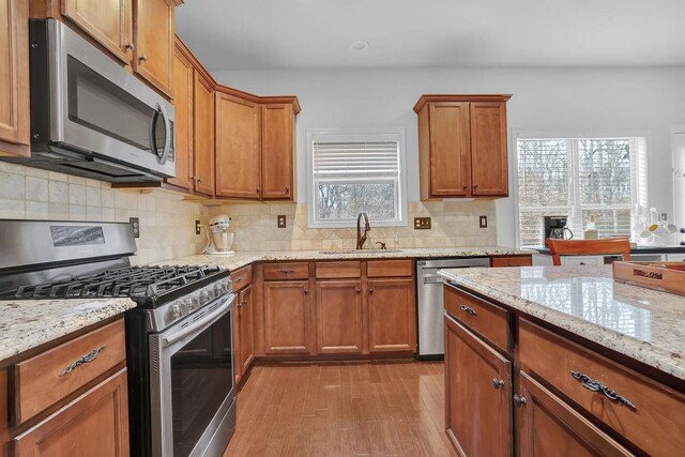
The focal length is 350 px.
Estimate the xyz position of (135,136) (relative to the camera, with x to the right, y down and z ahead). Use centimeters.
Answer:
(-92, -41, 157)

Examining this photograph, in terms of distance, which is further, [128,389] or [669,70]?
[669,70]

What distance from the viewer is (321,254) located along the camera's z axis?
3.02 meters

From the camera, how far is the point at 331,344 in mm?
2838

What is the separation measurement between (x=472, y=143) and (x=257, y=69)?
86.1 inches

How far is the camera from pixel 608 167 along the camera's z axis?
12.0ft

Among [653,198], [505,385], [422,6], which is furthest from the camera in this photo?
[653,198]

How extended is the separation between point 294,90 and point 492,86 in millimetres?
2004

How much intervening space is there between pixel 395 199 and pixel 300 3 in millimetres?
1868

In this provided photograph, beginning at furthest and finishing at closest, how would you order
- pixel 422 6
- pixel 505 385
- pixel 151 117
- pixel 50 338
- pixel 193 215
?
pixel 193 215
pixel 422 6
pixel 151 117
pixel 505 385
pixel 50 338

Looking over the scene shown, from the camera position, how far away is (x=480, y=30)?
2887 mm

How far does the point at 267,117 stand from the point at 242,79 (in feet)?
2.35

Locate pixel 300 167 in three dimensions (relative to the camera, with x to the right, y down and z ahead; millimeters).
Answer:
(-419, -605, 3494)

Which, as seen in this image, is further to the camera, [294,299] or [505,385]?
[294,299]

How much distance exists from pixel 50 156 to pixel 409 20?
2544 millimetres

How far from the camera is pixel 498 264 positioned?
9.41ft

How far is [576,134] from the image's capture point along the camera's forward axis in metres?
3.60

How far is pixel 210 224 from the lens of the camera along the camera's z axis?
10.2 ft

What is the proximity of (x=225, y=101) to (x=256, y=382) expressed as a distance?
2.19m

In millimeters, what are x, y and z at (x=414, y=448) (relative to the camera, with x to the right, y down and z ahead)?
(358, 1092, 1746)

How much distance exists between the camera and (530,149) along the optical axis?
11.9ft

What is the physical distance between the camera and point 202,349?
1.55 m

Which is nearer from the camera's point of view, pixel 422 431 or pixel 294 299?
pixel 422 431
